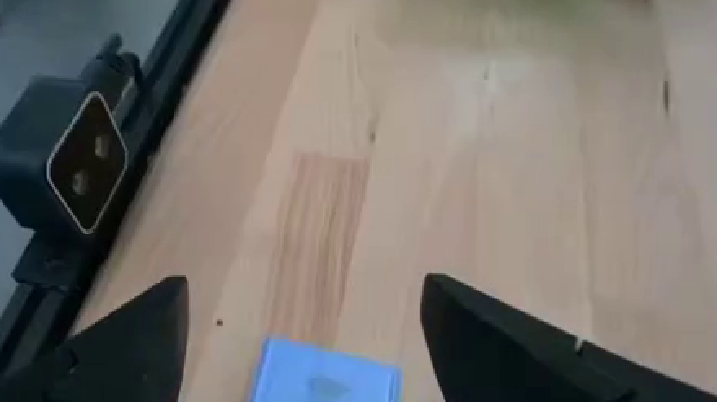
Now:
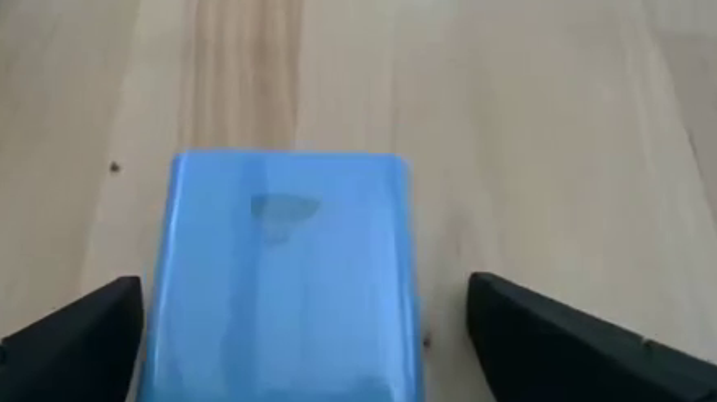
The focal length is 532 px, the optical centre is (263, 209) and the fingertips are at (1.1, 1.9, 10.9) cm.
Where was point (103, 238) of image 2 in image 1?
[206, 372]
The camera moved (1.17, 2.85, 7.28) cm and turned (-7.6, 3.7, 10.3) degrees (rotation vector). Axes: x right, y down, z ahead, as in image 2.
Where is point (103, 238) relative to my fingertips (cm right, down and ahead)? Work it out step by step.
In image 1: (206, 372)
Lens distortion: small
With the camera's turn undone = (206, 372) rotated by (7.6, -3.7, -10.3) degrees = (197, 309)
Disparity in x = 197 - 103 = 94 px
Pixels from centre = 197 - 263 = -66 px
Depth = (focal length * move right - pixels from centre * move ahead) / disparity = (532 * 1.17 - (-66) * 7.28) / 94 = (622.44 - (-480.48)) / 94 = 1102.92 / 94 = 11.7 cm
Right of the camera = (x - centre x) * depth / focal length = (103 - 263) * 11.7 / 532 = -3.5 cm
Down from the camera = (y - centre y) * depth / focal length = (238 - 209) * 11.7 / 532 = 0.6 cm
Offset = (right, down, depth) - fingertips = (-3.5, 0.6, 11.7) - (1.1, 1.9, 10.9) = (-4.6, -1.3, 0.8) cm
Between the fingers? maybe
